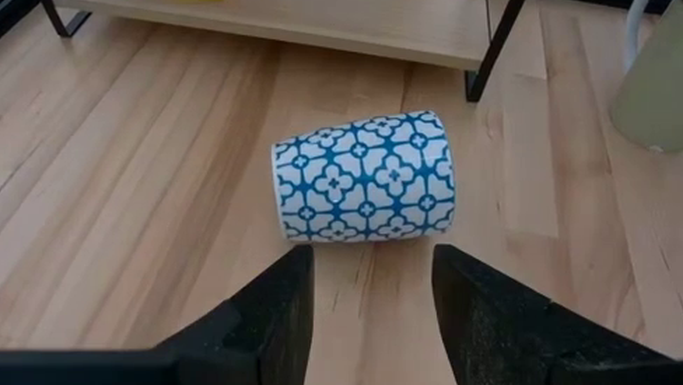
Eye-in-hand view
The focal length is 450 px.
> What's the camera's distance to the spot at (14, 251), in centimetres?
Around 30 cm.
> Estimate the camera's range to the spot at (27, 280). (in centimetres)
Around 29 cm.
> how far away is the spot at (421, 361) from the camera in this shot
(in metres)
Around 0.28 m.
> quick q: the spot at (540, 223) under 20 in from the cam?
Yes.
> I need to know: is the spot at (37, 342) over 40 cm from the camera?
No.
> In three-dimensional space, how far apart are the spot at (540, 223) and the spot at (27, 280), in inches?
Around 14 in.
